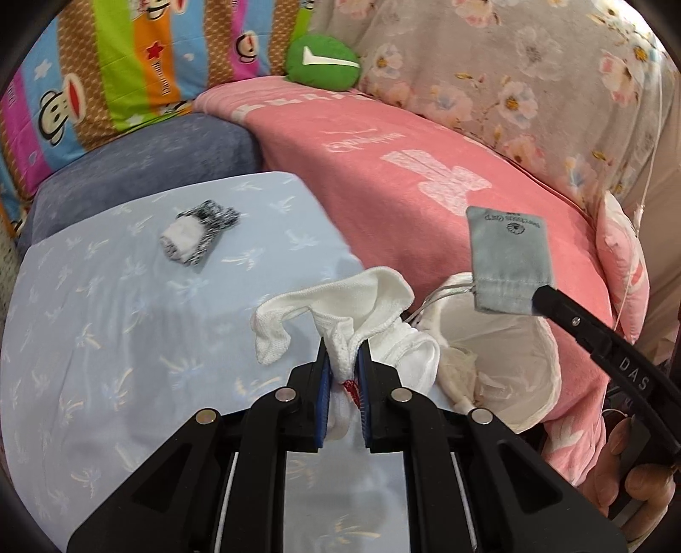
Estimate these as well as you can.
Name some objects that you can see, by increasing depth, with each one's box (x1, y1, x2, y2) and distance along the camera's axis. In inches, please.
- rolled gray white sock: [160, 200, 240, 265], 11.4 in
- white trash bin: [417, 273, 561, 433], 15.8 in
- pink blanket: [194, 77, 612, 484], 17.8 in
- green round pillow: [286, 34, 361, 91], 33.9 in

